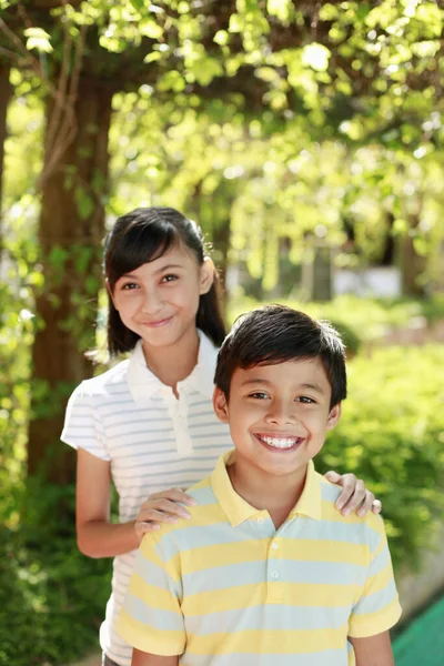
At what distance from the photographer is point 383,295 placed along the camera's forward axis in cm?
1462

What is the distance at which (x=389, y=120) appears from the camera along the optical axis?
4.09 meters

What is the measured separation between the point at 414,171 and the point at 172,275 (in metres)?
4.11

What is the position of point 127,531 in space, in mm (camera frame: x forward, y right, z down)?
(1852, -199, 415)

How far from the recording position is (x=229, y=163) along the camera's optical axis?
5.71 m

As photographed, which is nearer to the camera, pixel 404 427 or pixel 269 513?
pixel 269 513

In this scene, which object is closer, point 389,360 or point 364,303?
point 389,360

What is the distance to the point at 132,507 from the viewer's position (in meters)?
2.00

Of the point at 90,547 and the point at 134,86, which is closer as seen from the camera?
the point at 90,547

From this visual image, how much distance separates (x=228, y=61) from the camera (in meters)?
3.62

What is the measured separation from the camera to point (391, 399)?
6.58 m

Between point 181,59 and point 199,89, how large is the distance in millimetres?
502

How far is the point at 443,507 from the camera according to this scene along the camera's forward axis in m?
4.80

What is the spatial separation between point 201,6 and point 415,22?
0.65 m

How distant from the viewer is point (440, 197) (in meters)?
9.57

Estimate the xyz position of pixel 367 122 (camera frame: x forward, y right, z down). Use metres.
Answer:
(4.10, 0.68, -0.98)

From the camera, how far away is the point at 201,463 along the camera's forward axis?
2.04 metres

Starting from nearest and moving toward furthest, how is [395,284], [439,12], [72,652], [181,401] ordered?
[181,401], [439,12], [72,652], [395,284]

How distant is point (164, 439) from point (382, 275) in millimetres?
22220

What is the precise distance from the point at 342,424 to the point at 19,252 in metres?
2.91

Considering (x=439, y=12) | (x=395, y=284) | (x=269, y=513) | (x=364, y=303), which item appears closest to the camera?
(x=269, y=513)

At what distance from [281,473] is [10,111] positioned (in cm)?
432

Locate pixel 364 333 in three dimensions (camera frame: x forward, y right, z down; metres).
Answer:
(10.03, 1.62, 0.01)
